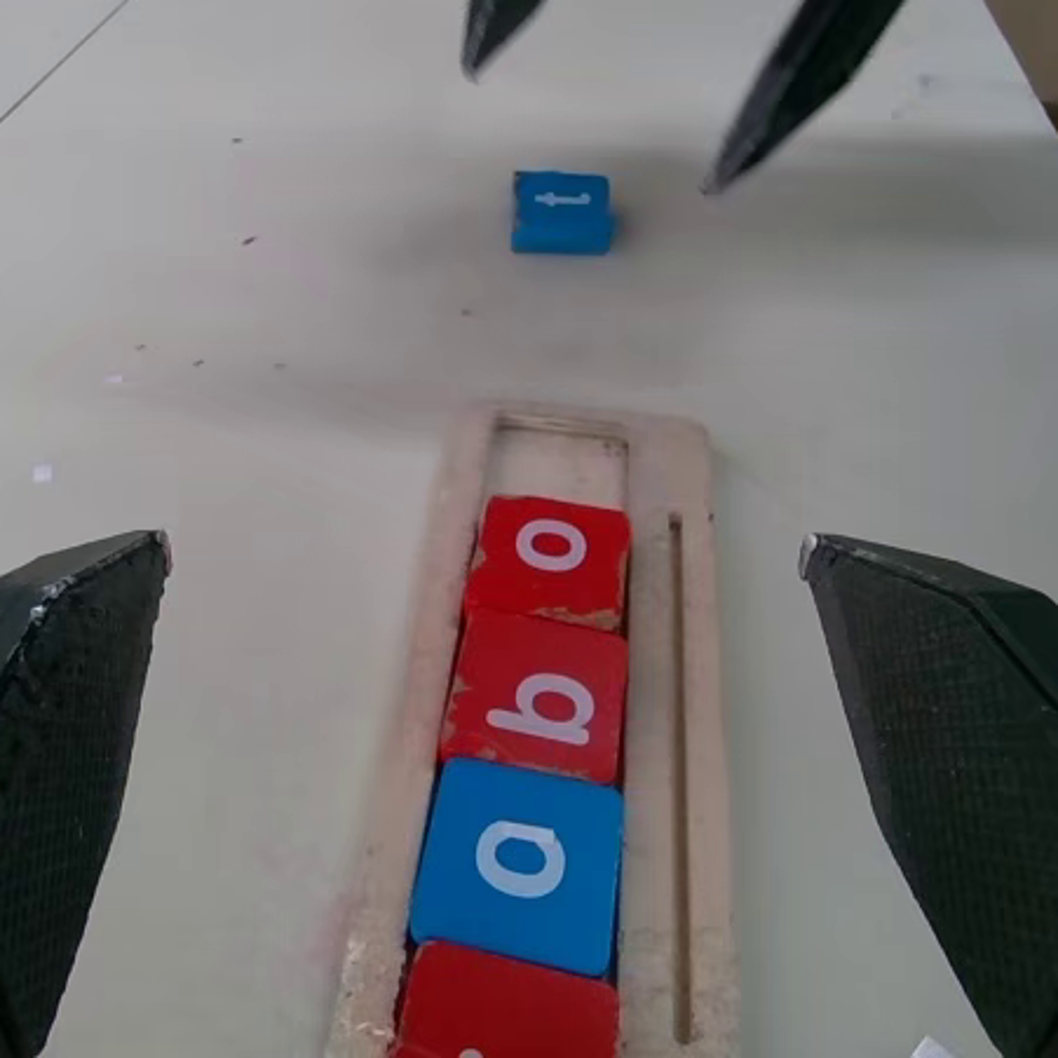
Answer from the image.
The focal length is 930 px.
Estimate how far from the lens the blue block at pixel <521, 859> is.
15.0 cm
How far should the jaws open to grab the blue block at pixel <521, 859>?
3.1 cm
